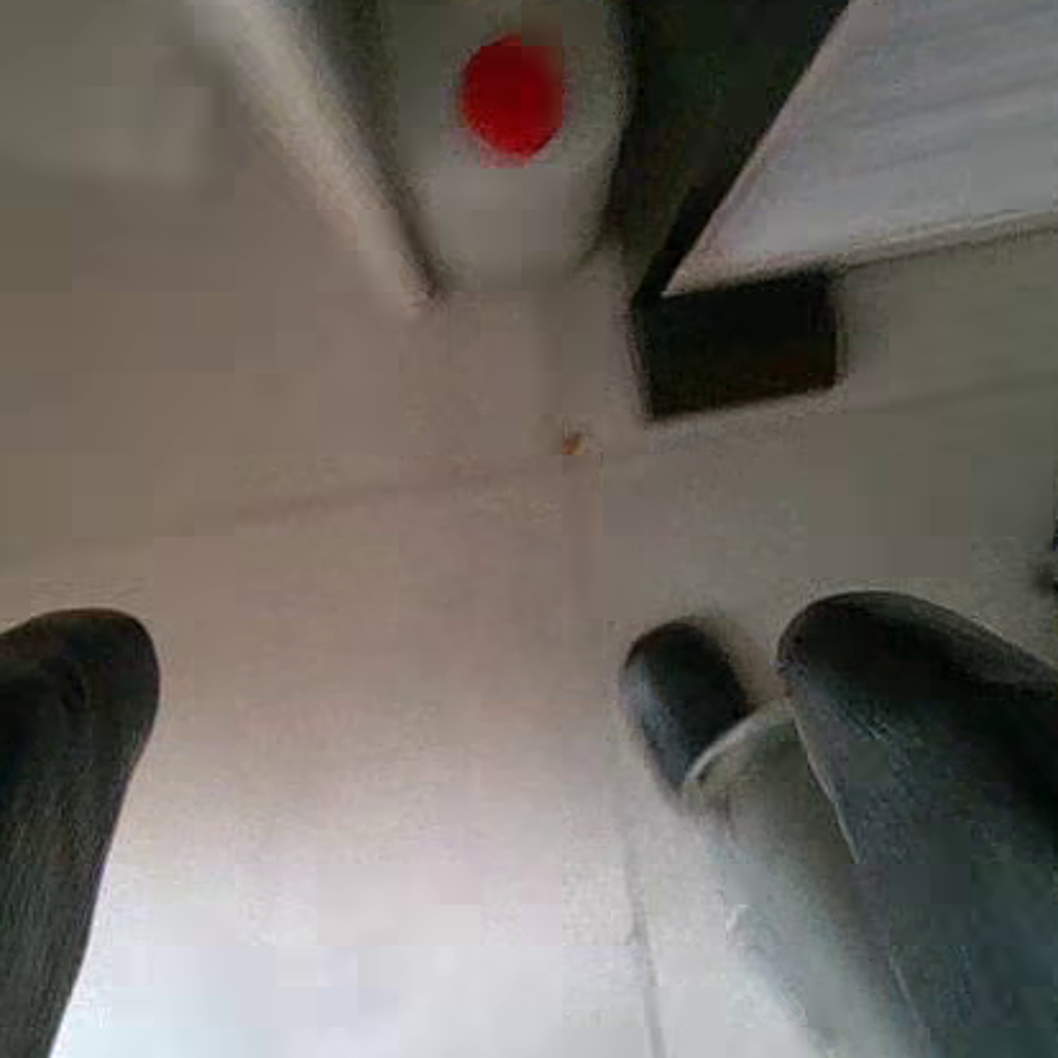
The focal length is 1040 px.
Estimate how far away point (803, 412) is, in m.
0.593
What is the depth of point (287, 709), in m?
0.626
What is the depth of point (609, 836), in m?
0.615
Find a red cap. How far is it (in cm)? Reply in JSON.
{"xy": [507, 106], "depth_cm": 38.4}
